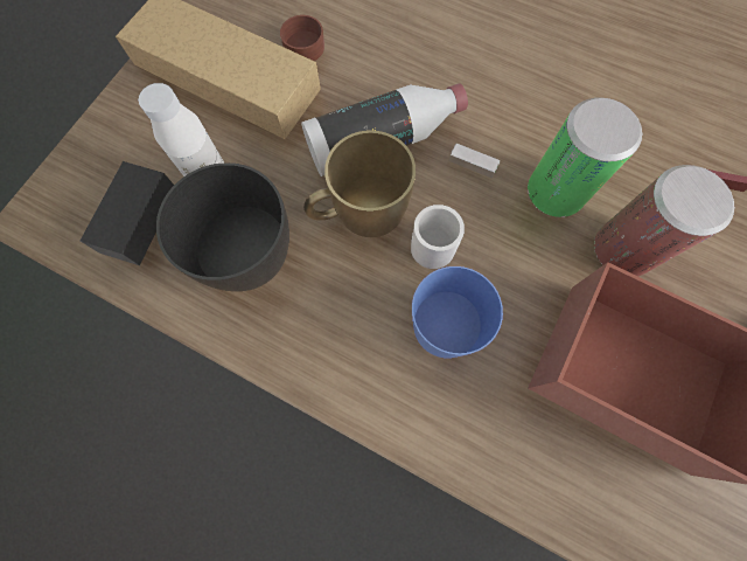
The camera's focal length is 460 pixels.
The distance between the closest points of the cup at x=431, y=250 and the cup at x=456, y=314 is 0.023 meters.
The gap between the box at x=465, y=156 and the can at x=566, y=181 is 0.038 meters.
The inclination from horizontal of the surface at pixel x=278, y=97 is 0°.
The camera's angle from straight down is 17°.
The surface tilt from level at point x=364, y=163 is 84°.
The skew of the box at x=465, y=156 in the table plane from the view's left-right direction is 25°.
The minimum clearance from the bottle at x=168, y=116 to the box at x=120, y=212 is 0.018 meters.
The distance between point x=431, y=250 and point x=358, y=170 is 0.134 meters.
